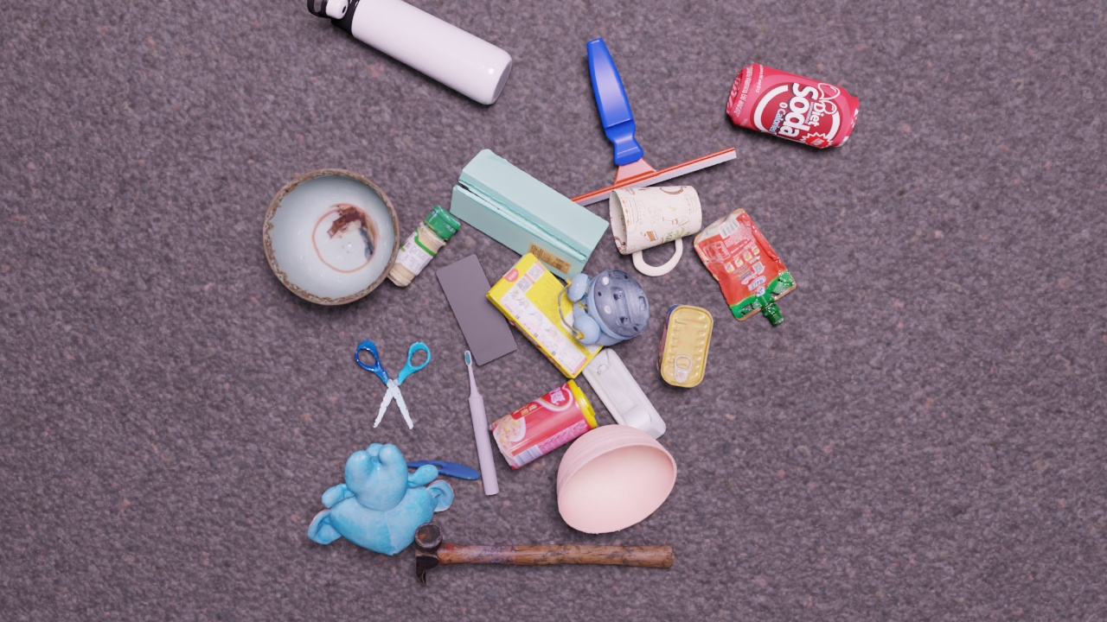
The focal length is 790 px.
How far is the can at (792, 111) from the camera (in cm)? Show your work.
Endpoints: (731, 90), (855, 124)
Physical size ≈ 15.7 cm
Size in the image = √((855 - 731)² + (124 - 90)²) = 129 px
Depth = focal length · physical size / size in the image = 790 · 15.7 / 129 = 96.1 cm
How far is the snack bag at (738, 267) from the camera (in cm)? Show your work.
Endpoints: (714, 221), (780, 324)
Physical size ≈ 15.4 cm
Size in the image = √((780 - 714)² + (324 - 221)²) = 122 px
Depth = focal length · physical size / size in the image = 790 · 15.4 / 122 = 99.7 cm
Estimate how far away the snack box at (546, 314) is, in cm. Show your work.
Endpoints: (506, 272), (592, 359)
Physical size ≈ 15.2 cm
Size in the image = √((592 - 506)² + (359 - 272)²) = 122 px
Depth = focal length · physical size / size in the image = 790 · 15.2 / 122 = 98.4 cm
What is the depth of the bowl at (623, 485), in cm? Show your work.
Endpoints: (556, 479), (676, 479)
Physical size ≈ 14.8 cm
Size in the image = 676 - 556 = 120 px
Depth = focal length · physical size / size in the image = 790 · 14.8 / 120 = 97.4 cm
